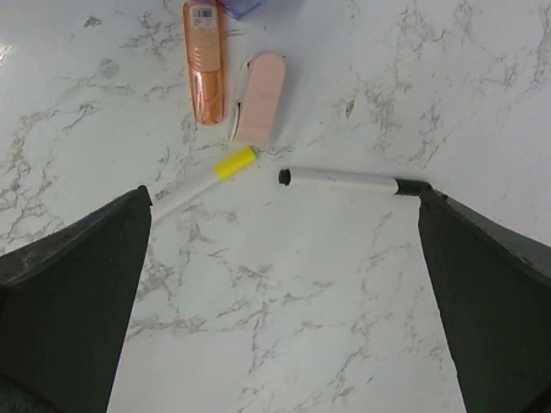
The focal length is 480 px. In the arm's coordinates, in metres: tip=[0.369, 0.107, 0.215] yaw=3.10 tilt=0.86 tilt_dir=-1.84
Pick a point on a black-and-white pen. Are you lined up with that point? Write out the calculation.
Black-and-white pen: pixel (293, 177)
Where the gripper would land if lowered vertically: (216, 157)
Error right in the image ≈ 0.055 m
Error up in the image ≈ -0.016 m
Image right, in the arm's axes = (cos(yaw), sin(yaw)) = (cos(3.10), sin(3.10)) = (-0.999, 0.042)
Image up, in the arm's axes = (-sin(yaw), cos(yaw)) = (-0.042, -0.999)
Move = error right × image right + error up × image up = 0.055 × (-0.999, 0.042) + (-0.016) × (-0.042, -0.999) = (-0.054, 0.018) m
Goal = tip + move = (0.369, 0.107) + (-0.054, 0.018) = (0.315, 0.125) m
Distance to move = √((-0.054)² + 0.018²) = 0.057 m
Lined up (within 0.02 m)? 0.057 ≥ 0.02, so no
